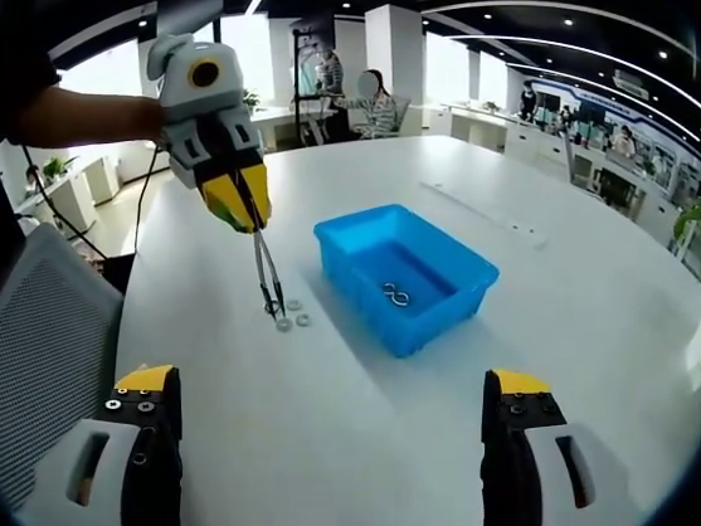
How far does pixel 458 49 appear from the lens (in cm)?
376.6

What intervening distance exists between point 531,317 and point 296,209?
38.8 centimetres

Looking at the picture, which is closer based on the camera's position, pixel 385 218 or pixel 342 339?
pixel 342 339

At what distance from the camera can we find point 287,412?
173mm

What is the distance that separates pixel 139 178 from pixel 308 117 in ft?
10.724

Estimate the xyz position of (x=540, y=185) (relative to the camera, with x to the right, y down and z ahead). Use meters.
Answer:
(0.562, -0.219, 0.611)

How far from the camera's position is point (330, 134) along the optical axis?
234.7cm

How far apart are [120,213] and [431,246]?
3.477 metres

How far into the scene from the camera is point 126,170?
2.959 m

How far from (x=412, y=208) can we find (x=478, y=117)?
10.605 feet

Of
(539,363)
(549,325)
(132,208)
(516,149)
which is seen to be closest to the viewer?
(539,363)

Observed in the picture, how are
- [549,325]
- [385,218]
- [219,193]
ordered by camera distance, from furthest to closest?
[385,218]
[549,325]
[219,193]

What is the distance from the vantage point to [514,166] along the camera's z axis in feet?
2.453

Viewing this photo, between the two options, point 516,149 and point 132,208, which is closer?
point 516,149

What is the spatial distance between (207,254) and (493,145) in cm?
362.5

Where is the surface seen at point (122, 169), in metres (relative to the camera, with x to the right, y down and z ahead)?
(-3.656, -1.492, 2.912)

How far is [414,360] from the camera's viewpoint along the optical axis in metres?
0.212

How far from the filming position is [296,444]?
0.152m

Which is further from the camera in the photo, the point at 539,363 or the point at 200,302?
the point at 200,302

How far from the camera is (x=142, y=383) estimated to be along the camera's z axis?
7.5cm

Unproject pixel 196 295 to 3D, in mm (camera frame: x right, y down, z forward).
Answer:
(-177, 39, 271)

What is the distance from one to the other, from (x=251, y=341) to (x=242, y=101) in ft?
0.738

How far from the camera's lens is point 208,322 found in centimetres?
24.0
